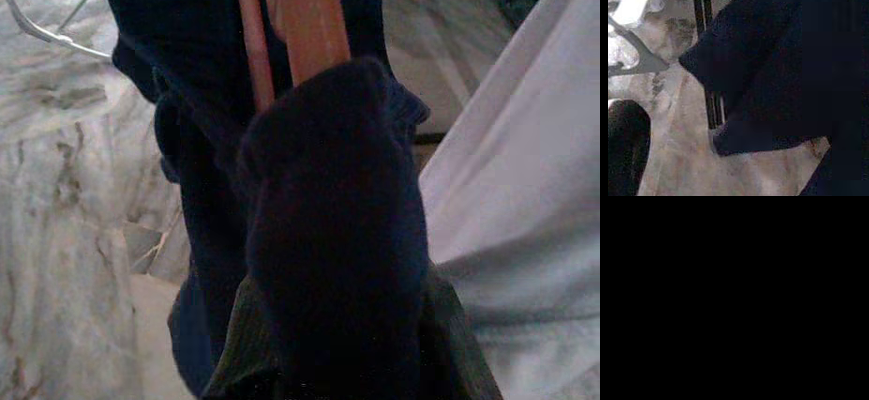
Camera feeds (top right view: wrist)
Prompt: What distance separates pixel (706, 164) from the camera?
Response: 924 millimeters or so.

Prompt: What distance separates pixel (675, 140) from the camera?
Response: 963 millimeters or so.

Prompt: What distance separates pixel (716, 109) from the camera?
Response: 880 millimeters or so.

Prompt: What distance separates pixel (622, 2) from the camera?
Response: 1071 millimeters or so.

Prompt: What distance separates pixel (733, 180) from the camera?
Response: 897 millimeters or so.

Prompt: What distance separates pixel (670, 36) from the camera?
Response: 1240 millimeters or so.

